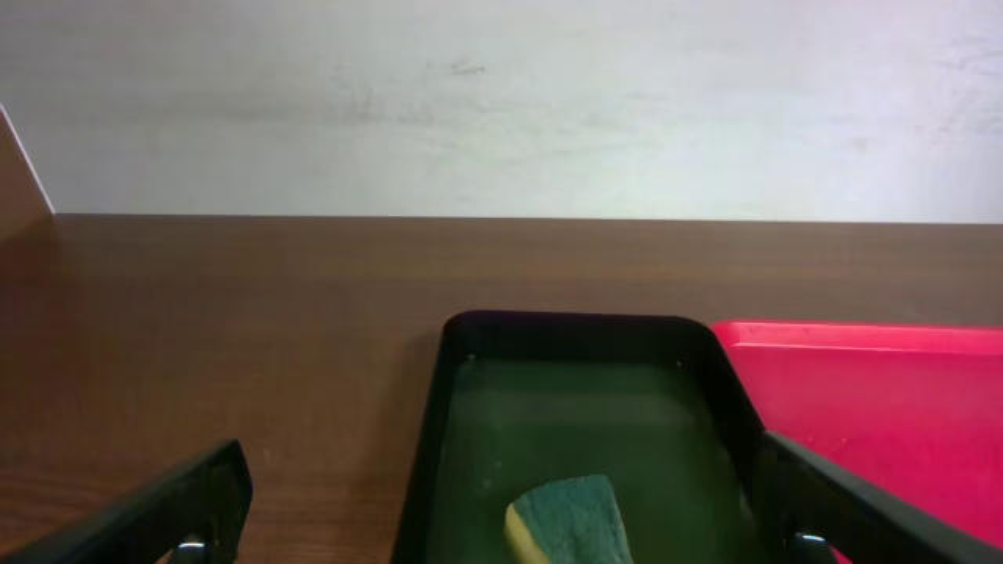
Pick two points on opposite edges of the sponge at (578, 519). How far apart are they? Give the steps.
Real size ≈ 5.5 cm
Edge pixels: (506, 519), (621, 519)
Size in the image = 621 − 506 = 115 px
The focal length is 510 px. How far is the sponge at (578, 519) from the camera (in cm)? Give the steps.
Depth = focal length × real size / size in the image = 510 × 5.5 / 115 = 24.4 cm
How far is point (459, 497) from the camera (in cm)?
28.0
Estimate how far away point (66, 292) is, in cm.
46.2
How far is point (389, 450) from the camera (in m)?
0.310
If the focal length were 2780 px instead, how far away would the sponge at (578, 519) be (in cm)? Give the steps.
Depth = focal length × real size / size in the image = 2780 × 5.5 / 115 = 133.0 cm
